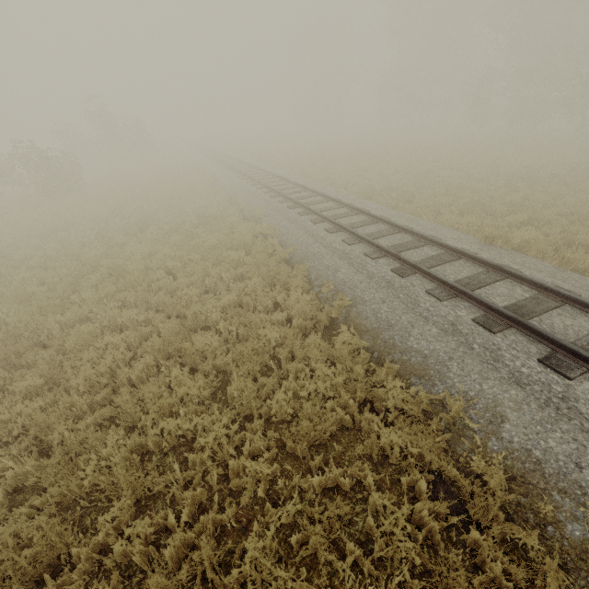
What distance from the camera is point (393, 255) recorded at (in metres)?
8.14

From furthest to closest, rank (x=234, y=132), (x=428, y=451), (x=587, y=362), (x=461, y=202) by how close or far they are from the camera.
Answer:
(x=234, y=132) → (x=461, y=202) → (x=587, y=362) → (x=428, y=451)

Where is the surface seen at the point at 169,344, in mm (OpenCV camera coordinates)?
(-2696, 1084, 6367)

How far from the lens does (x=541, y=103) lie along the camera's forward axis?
91.2 ft

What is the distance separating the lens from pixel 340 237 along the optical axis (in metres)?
9.88

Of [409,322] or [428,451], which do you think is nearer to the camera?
[428,451]

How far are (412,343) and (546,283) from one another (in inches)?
131

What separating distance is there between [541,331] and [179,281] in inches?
334

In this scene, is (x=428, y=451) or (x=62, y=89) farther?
(x=62, y=89)

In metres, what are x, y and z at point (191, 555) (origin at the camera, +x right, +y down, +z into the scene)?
(-1.18, 3.00, 3.38)

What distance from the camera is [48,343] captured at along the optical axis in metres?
6.90

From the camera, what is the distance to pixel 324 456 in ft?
14.6

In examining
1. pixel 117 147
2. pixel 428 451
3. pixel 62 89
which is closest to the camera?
pixel 428 451

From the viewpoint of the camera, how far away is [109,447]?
4418mm

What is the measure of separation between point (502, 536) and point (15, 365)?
9461 millimetres

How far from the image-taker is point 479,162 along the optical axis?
2042 cm

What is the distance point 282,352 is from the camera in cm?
612

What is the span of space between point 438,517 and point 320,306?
4694mm

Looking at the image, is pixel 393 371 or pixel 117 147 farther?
pixel 117 147

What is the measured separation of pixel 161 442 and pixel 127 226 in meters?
11.2

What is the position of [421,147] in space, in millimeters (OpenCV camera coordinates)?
(11869, -13668, 27422)

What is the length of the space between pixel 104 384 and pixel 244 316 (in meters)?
3.15

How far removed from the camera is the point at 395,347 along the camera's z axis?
18.5ft
